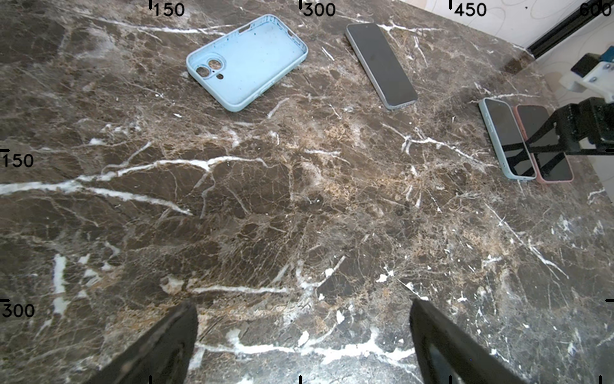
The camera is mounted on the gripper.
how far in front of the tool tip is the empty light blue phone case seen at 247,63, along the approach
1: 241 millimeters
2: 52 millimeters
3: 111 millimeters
1
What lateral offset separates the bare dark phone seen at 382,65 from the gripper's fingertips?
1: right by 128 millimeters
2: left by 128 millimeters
1
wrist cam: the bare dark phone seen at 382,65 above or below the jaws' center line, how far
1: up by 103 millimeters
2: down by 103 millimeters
1
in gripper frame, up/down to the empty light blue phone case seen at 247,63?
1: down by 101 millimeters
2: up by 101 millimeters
2
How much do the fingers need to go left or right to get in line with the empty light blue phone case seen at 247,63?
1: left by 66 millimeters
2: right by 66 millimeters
1
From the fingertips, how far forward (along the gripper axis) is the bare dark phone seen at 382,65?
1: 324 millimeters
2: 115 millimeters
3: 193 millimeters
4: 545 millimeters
1
